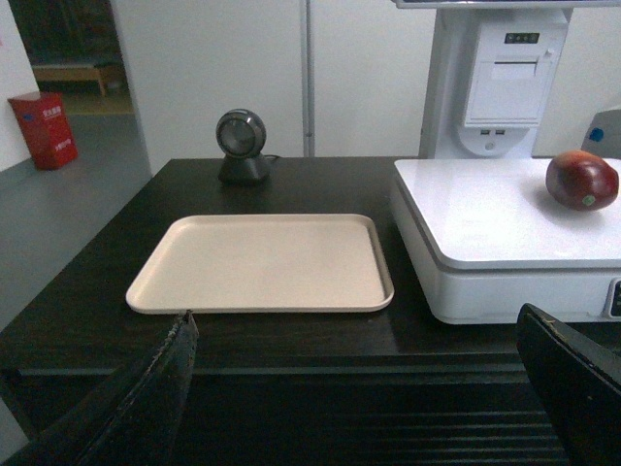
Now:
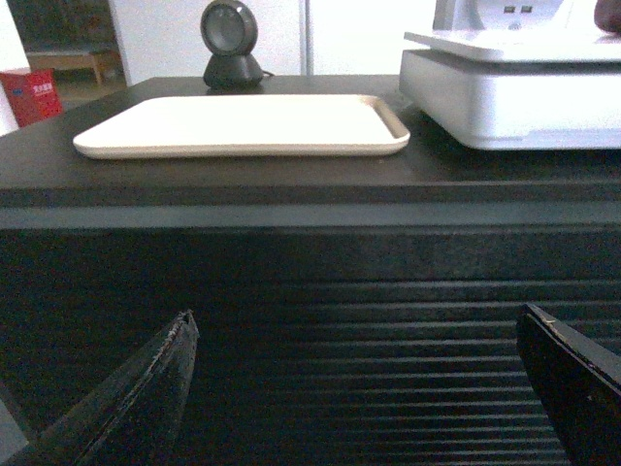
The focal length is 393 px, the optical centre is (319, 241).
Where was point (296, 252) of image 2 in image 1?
[303, 396]
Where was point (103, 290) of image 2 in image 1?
hidden
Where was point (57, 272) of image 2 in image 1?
hidden
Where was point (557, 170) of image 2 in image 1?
[503, 339]
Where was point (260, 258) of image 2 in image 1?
[275, 400]
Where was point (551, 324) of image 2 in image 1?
on the gripper
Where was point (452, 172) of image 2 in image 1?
[423, 339]
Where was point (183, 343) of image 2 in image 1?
on the gripper
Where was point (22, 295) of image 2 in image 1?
hidden
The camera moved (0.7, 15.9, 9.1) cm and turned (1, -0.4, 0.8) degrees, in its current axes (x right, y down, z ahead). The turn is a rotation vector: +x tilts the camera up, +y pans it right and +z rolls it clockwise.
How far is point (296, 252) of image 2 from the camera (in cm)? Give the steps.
Same point in image 1: (303, 396)
Lens distortion: small
Without the rotation = (303, 396) rotated by (-1, 0.4, -0.8) degrees = (308, 404)
Disparity in y = 404 − 252 = 152 px
Pixels from centre = 404 − 241 = 163 px
Depth = (focal length × move down − pixels from centre × move ahead) / disparity = (393 × 15.9 − 163 × 9.1) / 152 = (6248.7 − 1483.3) / 152 = 4765.4 / 152 = 31.4 cm
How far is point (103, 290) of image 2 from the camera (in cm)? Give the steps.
Same point in image 1: hidden, so can't triangulate
Estimated depth ≈ 33.3 cm
